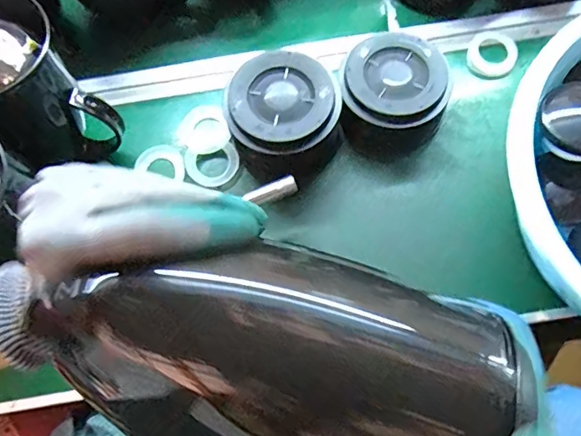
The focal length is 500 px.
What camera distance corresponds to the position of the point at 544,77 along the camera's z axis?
44.7 centimetres

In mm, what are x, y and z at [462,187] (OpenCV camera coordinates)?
(197, -35, 571)

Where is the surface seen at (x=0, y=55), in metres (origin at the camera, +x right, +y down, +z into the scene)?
(-0.266, -0.149, 0.465)

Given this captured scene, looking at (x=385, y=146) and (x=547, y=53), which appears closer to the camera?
(x=547, y=53)

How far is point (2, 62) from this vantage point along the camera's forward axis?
0.469 meters

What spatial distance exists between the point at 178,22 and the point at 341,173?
0.981 feet

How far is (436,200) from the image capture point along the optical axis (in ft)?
1.872

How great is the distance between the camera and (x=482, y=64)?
1.991ft

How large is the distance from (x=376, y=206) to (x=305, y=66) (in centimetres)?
17.4

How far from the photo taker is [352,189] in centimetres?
57.6

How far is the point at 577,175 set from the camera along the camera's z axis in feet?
1.654

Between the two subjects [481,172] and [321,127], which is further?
[481,172]

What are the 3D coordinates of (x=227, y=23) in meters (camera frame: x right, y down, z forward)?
(-0.085, -0.262, 0.676)

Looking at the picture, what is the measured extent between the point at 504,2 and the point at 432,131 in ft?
0.657

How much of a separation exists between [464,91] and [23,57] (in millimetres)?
477

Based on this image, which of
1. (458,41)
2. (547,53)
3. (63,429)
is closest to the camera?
(547,53)

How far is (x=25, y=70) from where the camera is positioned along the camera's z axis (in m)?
0.469

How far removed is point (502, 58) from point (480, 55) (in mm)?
28

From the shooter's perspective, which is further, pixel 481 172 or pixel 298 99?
pixel 481 172

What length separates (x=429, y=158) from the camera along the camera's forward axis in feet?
1.899

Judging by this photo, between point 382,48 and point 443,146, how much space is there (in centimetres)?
13.2

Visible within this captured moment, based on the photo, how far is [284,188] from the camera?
1.672 feet

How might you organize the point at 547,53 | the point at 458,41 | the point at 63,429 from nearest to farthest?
1. the point at 547,53
2. the point at 63,429
3. the point at 458,41
